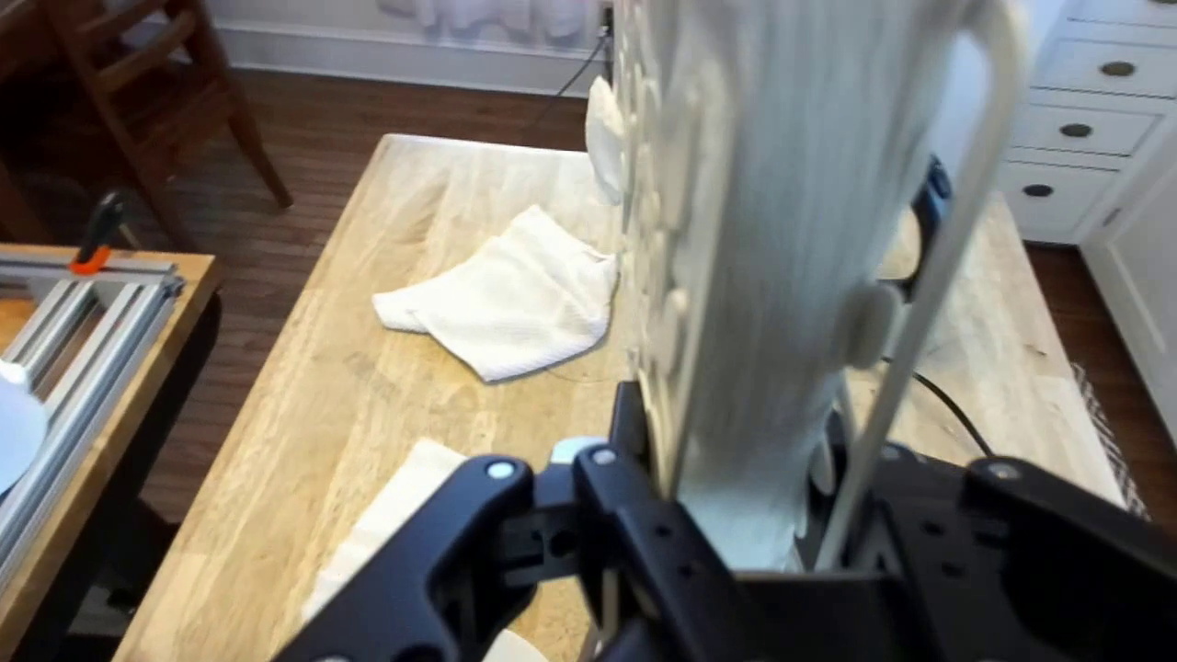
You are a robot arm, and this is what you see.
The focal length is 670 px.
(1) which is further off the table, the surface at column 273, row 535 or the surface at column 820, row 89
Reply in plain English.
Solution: The one that's higher is the surface at column 820, row 89.
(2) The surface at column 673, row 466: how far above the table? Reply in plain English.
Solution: The surface at column 673, row 466 is 41.2 centimeters above the table.
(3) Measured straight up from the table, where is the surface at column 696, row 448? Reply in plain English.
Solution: The surface at column 696, row 448 is 41.7 centimeters above the table.
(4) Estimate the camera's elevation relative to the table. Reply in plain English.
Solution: The camera is 52.8 centimeters above the table.
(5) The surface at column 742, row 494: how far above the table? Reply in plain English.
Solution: The surface at column 742, row 494 is 40.4 centimeters above the table.
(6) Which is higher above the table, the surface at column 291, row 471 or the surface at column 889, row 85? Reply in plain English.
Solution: Of the surface at column 291, row 471 and the surface at column 889, row 85, the surface at column 889, row 85 is higher.
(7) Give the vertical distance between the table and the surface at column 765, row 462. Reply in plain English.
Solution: The surface at column 765, row 462 is 41.3 centimeters above the table.
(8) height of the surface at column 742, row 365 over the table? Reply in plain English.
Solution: Relative to the table, the height of the surface at column 742, row 365 is 43.7 centimeters.
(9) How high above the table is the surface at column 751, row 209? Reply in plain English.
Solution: Relative to the table, the height of the surface at column 751, row 209 is 46.5 centimeters.
